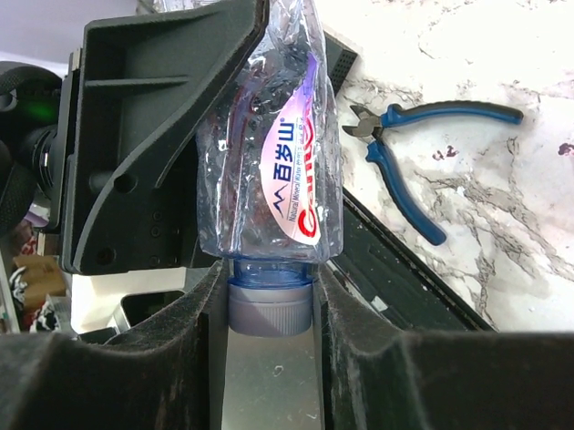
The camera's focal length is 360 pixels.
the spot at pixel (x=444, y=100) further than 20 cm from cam yes
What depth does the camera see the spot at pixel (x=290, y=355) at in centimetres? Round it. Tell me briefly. The depth of the spot at pixel (x=290, y=355) is 47 cm.
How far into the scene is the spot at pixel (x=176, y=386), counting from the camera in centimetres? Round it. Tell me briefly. The distance between the lens and the spot at pixel (x=176, y=386) is 7 cm.
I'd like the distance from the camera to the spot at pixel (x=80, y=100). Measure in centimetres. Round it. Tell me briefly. The camera is separated from the spot at pixel (x=80, y=100) by 14 cm.
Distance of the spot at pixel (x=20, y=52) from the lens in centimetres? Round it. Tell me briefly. From the lens, the spot at pixel (x=20, y=52) is about 61 cm away.
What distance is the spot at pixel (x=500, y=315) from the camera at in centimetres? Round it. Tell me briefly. The range from the camera to the spot at pixel (x=500, y=315) is 29 cm.
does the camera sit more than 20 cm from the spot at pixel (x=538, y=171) yes
